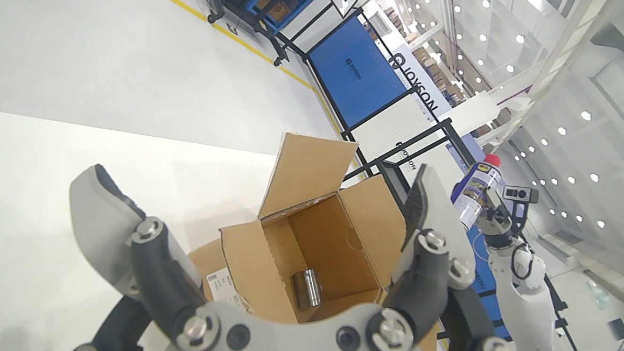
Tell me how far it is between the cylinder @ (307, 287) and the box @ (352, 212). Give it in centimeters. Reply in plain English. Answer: The distance is about 18.9 cm.
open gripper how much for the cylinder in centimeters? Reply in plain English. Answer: I'd put it at 5.7 cm.
